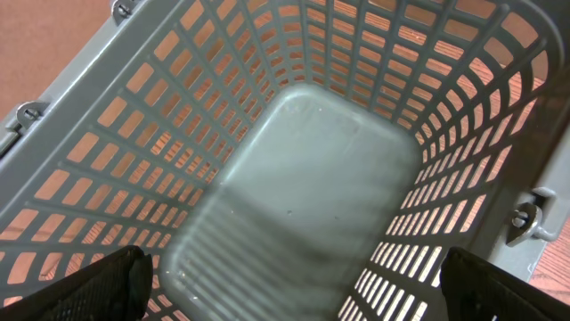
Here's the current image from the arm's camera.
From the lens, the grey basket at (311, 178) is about 0.347m away.
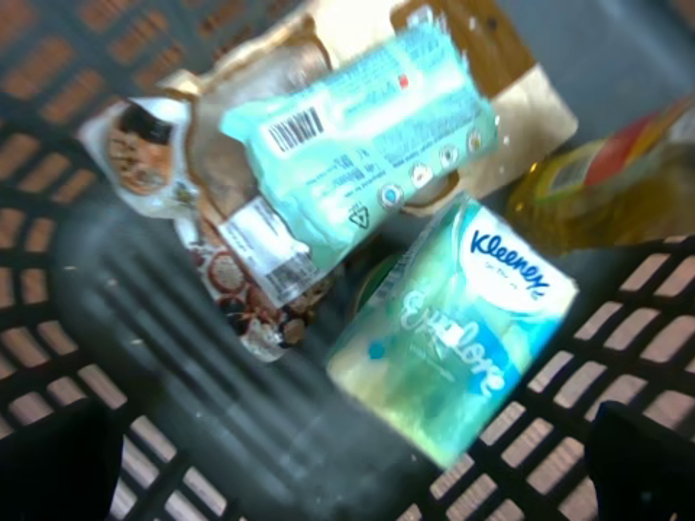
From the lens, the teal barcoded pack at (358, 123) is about 0.217m away.
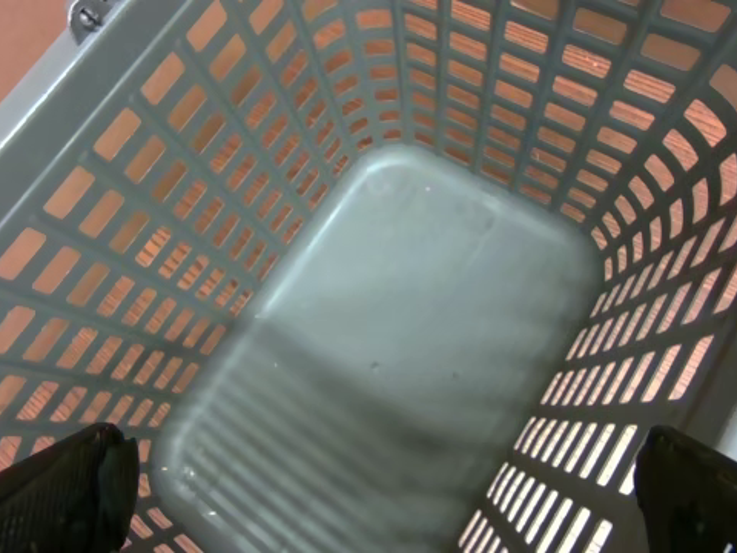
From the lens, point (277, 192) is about 0.332m away.
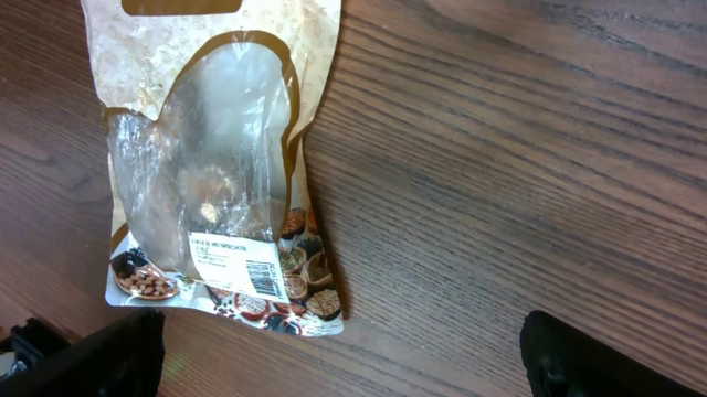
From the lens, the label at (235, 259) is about 0.176m away.
